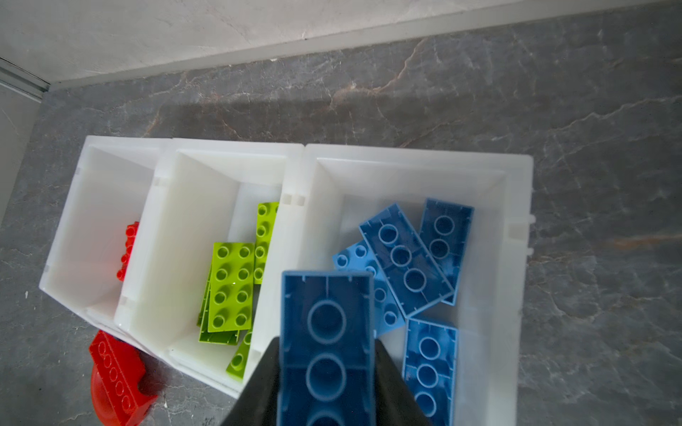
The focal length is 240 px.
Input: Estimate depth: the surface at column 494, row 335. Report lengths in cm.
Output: 10.6 cm.
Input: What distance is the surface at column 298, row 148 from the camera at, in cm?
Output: 15.2 cm, roughly.
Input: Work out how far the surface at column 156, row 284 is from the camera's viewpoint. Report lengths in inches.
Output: 7.3 in, roughly.
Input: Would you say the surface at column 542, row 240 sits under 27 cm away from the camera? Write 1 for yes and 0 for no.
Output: 1
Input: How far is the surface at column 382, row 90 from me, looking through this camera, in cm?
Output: Depth: 22.8 cm.
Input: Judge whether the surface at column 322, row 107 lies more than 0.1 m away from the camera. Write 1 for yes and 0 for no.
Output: 1
